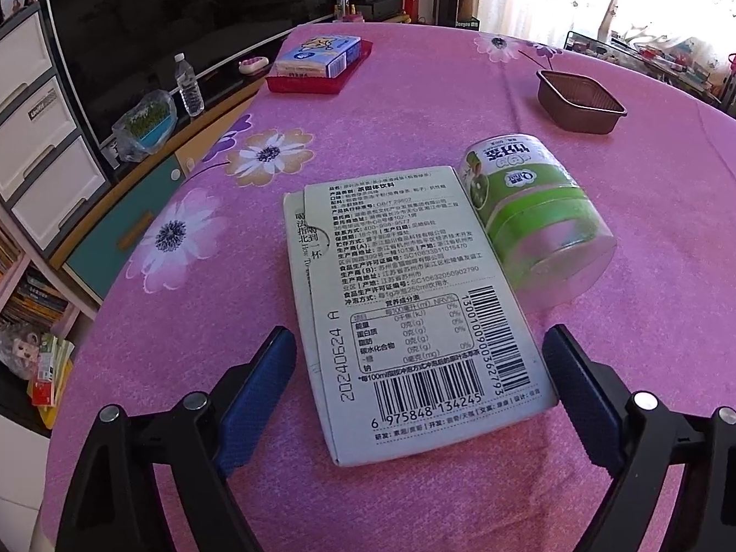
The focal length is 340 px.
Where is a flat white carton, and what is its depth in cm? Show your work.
Pixel: (418, 298)
Opposite edges: (303, 334), (508, 283)
Size in the image = sqrt((508 - 303)**2 + (334 - 283)**2) = 211 px
Physical size ~ 7.3 cm
Depth = focal length * physical size / size in the image = 340 * 7.3 / 211 = 11.8 cm
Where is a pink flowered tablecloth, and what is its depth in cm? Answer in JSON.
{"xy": [664, 210], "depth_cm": 19.3}
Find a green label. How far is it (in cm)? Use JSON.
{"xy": [533, 216], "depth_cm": 12.0}
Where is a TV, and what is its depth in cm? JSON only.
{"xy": [187, 2], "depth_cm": 83.6}
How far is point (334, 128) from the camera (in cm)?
22.9
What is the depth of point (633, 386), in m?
0.12
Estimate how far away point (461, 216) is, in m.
0.14
